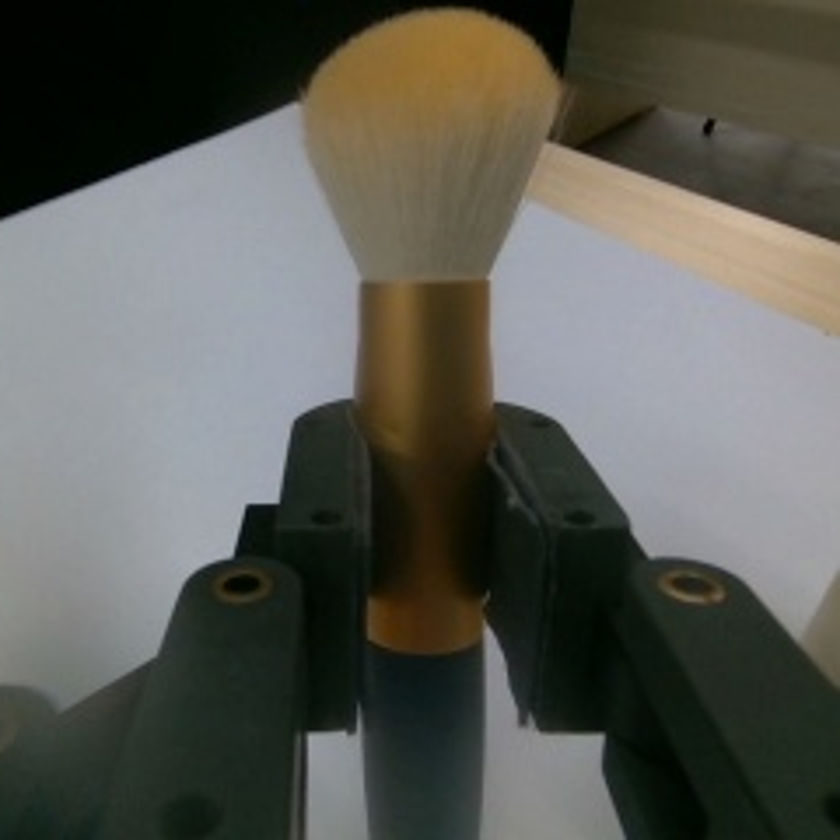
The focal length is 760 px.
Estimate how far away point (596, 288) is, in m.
0.347
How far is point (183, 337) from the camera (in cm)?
35.4
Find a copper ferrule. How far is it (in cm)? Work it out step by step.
Pixel: (421, 390)
Edges: (423, 281), (423, 652)
Apparent span = 652 − 281 = 371 px
True span ≈ 4.1 cm
Depth = focal length × true span / apparent span = 760 × 4.1 / 371 = 8.4 cm
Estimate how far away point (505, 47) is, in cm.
7.2
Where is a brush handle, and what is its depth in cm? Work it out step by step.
Pixel: (421, 691)
Edges: (362, 740), (481, 740)
Apparent span = 481 − 362 = 119 px
True span ≈ 1.4 cm
Depth = focal length × true span / apparent span = 760 × 1.4 / 119 = 8.9 cm
